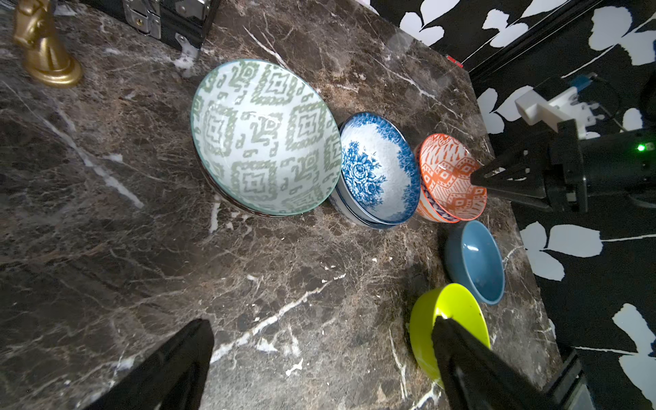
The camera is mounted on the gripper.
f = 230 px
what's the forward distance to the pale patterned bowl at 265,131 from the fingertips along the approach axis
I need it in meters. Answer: Around 0.158 m
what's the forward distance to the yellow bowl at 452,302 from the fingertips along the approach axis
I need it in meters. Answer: Around 0.147 m
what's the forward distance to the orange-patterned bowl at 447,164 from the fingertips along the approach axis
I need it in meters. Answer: Around 0.246 m
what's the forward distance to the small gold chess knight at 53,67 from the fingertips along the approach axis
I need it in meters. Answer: Around 0.119 m
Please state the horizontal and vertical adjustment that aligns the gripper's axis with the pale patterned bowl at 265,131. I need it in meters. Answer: Left: 0.053 m, then up: 0.043 m
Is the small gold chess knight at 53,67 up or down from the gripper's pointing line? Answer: Up
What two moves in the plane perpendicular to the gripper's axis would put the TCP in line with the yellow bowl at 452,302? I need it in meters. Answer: Right: 0.169 m, then down: 0.159 m
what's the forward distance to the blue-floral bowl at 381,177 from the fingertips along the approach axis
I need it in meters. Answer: Around 0.207 m
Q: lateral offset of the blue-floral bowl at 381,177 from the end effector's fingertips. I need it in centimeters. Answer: Right: 7.5 cm
